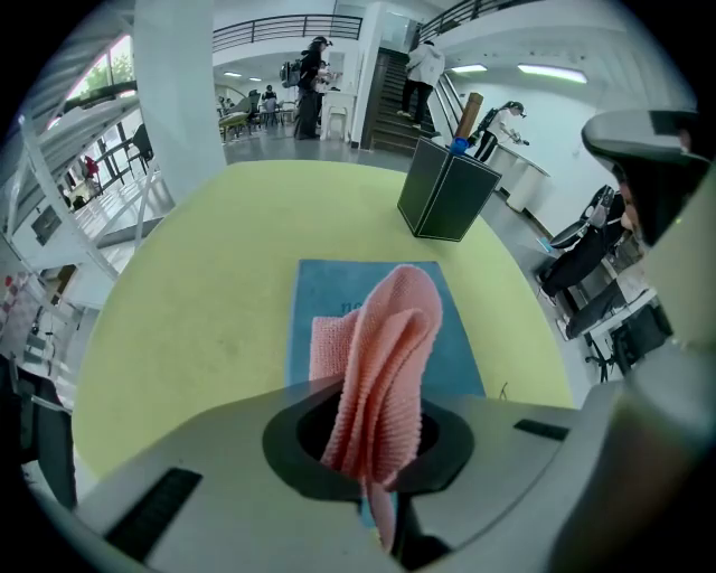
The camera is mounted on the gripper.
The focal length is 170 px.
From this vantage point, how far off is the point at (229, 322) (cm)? 11.9 centimeters
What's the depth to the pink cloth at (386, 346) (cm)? 9.4 centimeters
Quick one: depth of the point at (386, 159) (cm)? 179.3 centimeters
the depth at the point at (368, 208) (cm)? 24.4 centimeters
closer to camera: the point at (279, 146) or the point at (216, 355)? The point at (216, 355)
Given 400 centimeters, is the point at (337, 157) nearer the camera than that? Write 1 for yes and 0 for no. 1
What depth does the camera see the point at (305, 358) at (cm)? 10.7 centimeters
